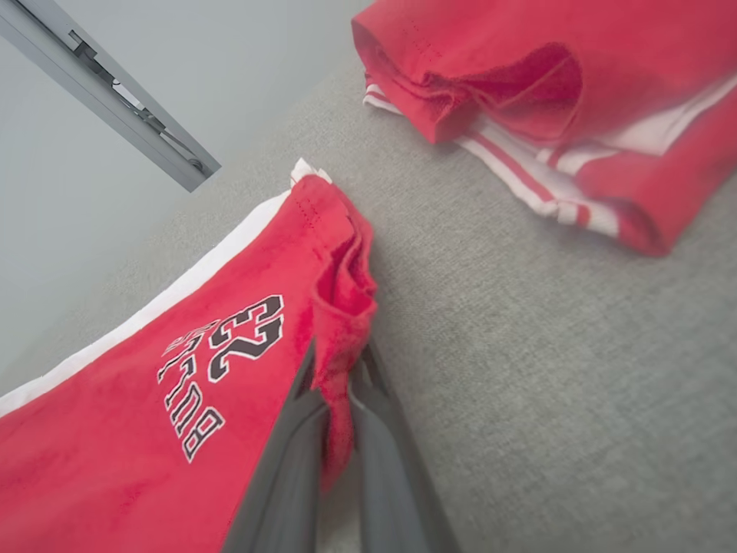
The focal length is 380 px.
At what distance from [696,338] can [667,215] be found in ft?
0.12

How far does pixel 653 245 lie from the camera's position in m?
0.11

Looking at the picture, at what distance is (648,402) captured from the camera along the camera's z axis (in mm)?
96

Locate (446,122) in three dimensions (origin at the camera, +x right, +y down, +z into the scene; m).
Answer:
(0.032, -0.064, 0.167)

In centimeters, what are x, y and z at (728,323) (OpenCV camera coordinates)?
(8.8, 1.2, 9.7)

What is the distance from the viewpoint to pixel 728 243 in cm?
10.6

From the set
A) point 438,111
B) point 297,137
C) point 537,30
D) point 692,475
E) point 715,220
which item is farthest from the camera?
point 297,137

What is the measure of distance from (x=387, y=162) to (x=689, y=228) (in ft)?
0.42

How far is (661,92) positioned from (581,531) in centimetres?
12.3

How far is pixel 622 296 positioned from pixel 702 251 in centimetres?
2.3

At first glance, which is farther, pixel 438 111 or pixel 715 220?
pixel 438 111

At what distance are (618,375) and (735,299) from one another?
0.03 meters

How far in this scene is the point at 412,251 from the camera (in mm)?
157

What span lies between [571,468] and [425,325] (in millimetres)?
60

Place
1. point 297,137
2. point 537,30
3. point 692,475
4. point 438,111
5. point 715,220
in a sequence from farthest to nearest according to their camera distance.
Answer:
point 297,137 > point 438,111 > point 537,30 > point 715,220 > point 692,475

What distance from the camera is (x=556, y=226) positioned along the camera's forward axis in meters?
0.13

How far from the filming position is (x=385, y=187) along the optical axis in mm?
189

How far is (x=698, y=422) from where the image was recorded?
89mm

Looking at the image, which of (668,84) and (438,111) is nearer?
(668,84)

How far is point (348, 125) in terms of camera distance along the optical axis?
0.24m

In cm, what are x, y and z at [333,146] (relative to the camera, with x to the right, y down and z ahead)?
(-2.2, -7.9, 23.7)

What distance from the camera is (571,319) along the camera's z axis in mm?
114

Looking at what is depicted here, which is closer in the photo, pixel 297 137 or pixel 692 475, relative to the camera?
pixel 692 475
